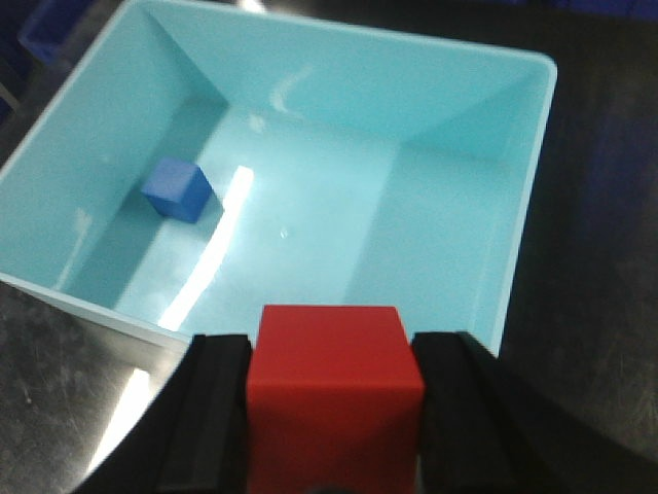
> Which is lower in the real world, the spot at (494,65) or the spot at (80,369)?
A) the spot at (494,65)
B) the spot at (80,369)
B) the spot at (80,369)
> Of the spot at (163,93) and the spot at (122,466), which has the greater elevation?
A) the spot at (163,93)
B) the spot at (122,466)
B) the spot at (122,466)
